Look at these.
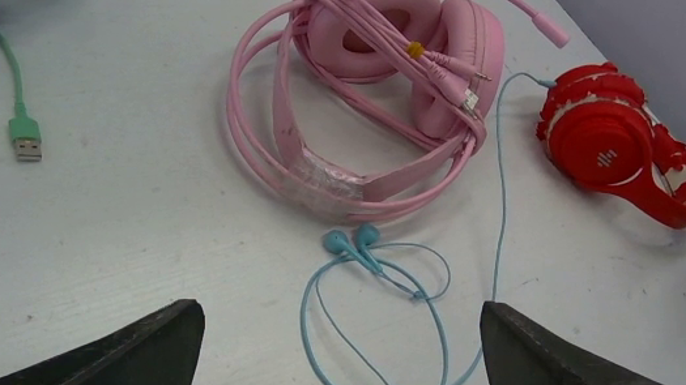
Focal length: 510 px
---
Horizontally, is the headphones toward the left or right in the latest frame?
right
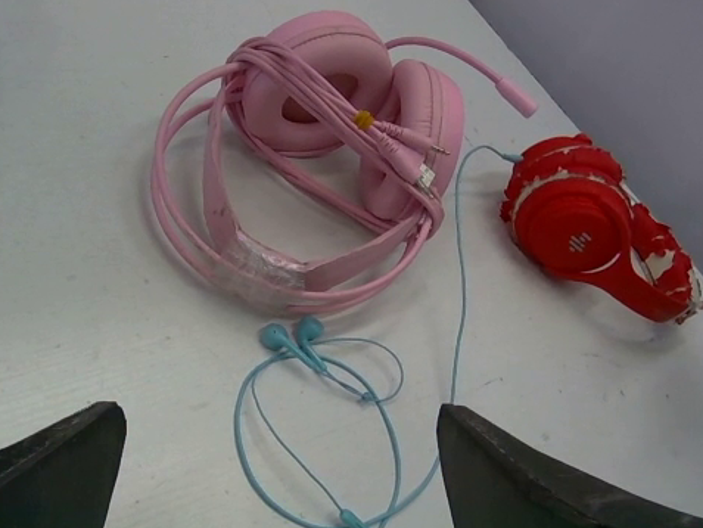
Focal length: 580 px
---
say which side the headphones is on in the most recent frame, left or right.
right
